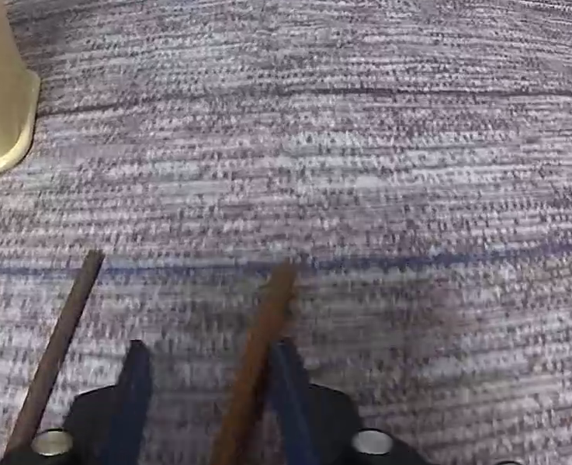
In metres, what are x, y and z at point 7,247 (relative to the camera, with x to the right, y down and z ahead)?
(-0.097, 0.005, 0.147)

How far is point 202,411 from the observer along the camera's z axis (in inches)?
4.81

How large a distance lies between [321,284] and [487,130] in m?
0.096

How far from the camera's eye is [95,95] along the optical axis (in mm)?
187

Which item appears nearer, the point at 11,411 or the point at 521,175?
the point at 11,411

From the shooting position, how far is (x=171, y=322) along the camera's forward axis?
13.5 cm

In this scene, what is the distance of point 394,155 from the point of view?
17.1 centimetres

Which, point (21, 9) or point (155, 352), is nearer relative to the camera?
point (155, 352)

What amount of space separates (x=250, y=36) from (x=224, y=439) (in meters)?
0.169

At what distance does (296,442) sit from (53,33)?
231 mm

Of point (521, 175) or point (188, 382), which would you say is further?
point (521, 175)

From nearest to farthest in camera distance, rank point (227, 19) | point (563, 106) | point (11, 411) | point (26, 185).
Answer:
point (11, 411) → point (26, 185) → point (563, 106) → point (227, 19)

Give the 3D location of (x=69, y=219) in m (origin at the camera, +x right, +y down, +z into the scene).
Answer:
(-0.075, -0.005, 0.154)

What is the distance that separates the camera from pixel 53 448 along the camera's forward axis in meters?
0.070

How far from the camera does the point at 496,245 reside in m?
0.149

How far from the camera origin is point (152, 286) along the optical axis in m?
0.142

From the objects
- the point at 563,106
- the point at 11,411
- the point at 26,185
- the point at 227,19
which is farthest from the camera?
the point at 227,19

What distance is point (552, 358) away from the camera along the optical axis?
0.128m

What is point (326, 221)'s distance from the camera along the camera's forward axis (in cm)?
15.5

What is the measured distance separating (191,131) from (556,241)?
0.140m

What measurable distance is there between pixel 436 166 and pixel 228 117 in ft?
0.262

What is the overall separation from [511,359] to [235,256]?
0.091m

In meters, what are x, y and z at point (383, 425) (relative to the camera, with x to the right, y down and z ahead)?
(0.028, 0.052, 0.121)
